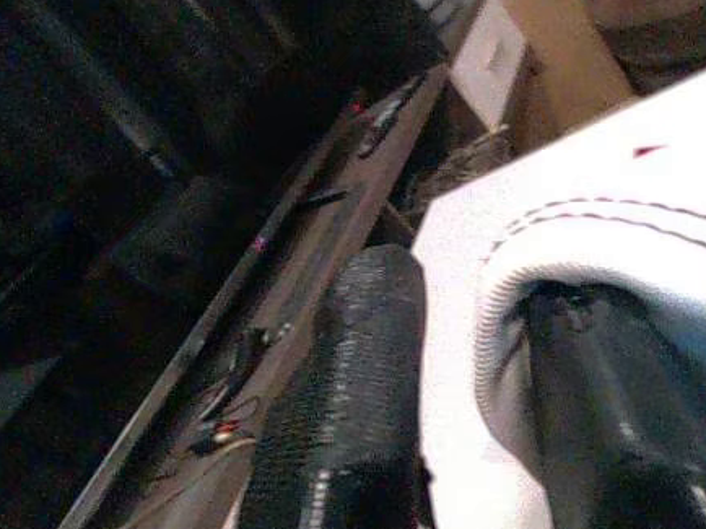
Depth estimate for the surface at x=605, y=298, please. 2.9 in
Seen from the camera, which is farther off, the surface at x=658, y=297 or the surface at x=628, y=111? the surface at x=628, y=111
Tell me the distance from the viewpoint to the surface at x=617, y=266. 2.9 in
Is the surface at x=241, y=381 less than 82 in from the camera? yes
does the surface at x=236, y=344 sit closer to the lens than the surface at x=558, y=313 does no
